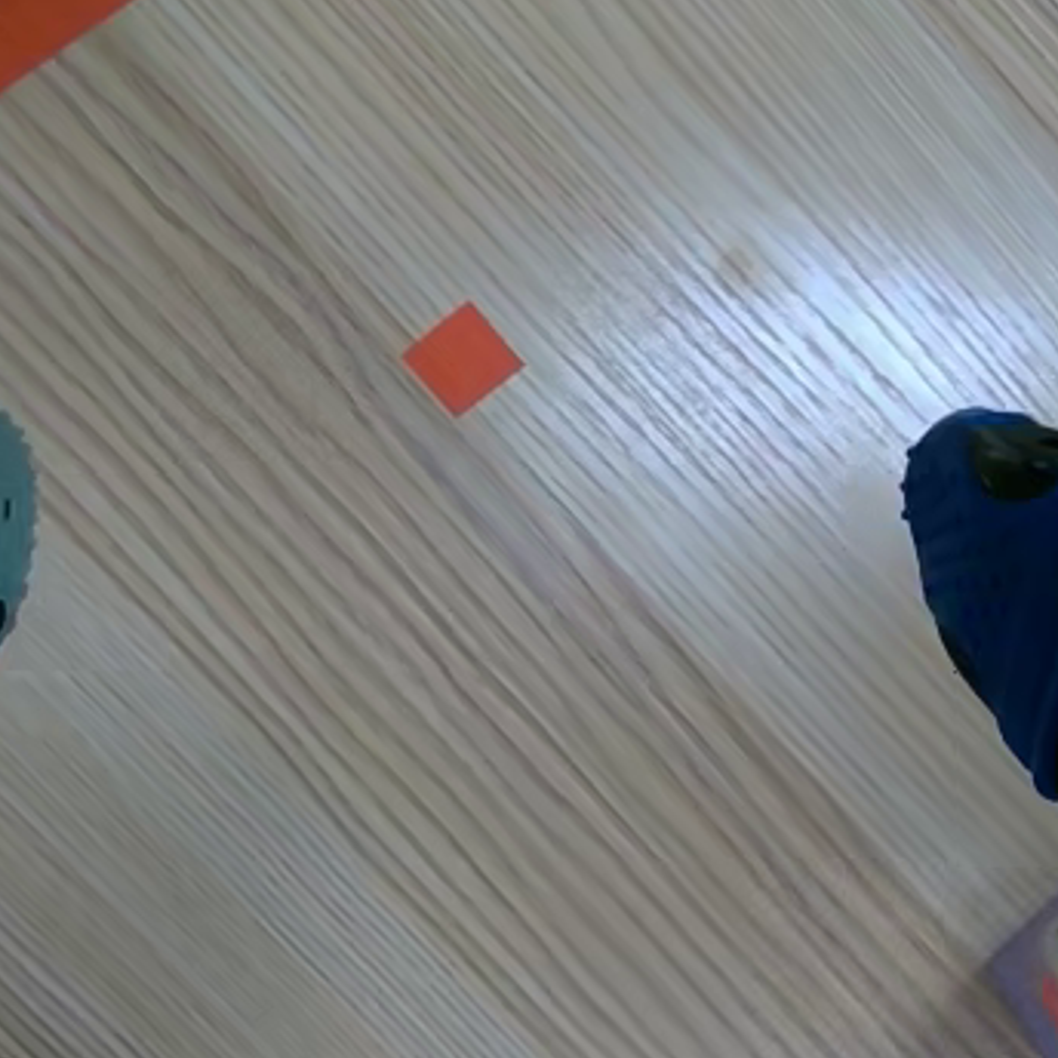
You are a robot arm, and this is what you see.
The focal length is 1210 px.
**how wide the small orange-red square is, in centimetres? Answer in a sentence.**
To grasp the small orange-red square, the gripper must open about 1.9 centimetres.

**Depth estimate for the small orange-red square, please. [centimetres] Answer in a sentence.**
The small orange-red square has a depth from the camera of 26.8 centimetres.

